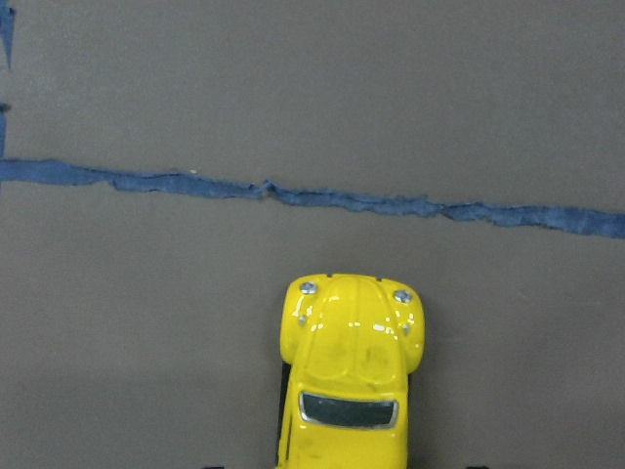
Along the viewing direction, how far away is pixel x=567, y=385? Estimated at 0.167 m.
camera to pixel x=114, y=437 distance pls 0.175 m.
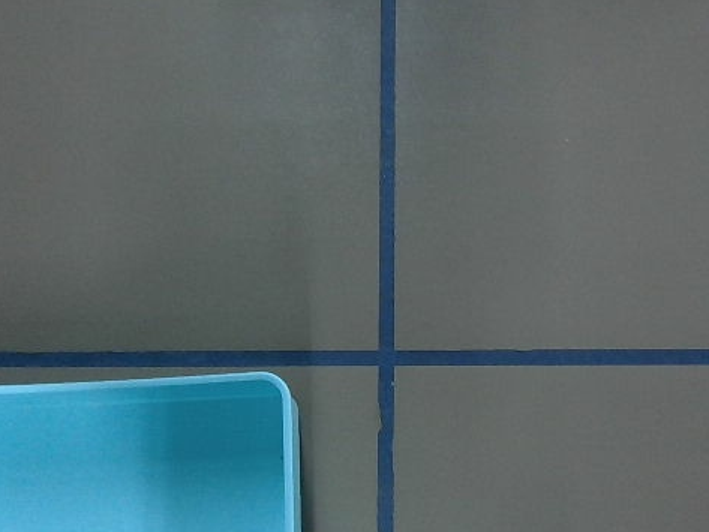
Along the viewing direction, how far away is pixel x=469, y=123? Estimated at 0.484 m.
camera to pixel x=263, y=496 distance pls 0.440 m.
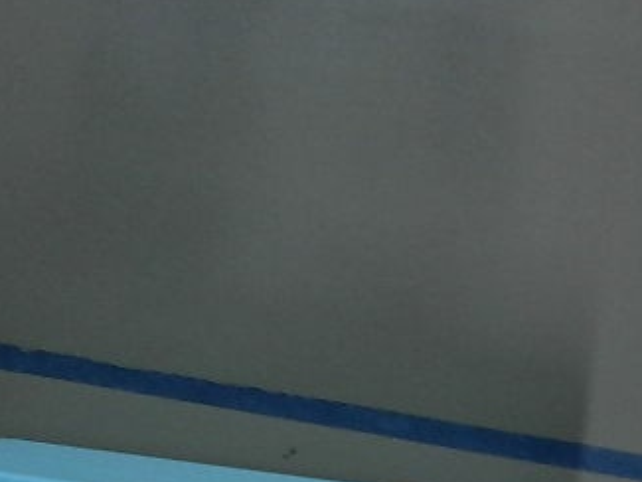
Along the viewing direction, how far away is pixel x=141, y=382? Estimated at 0.356 m.
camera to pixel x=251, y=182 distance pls 0.364 m.
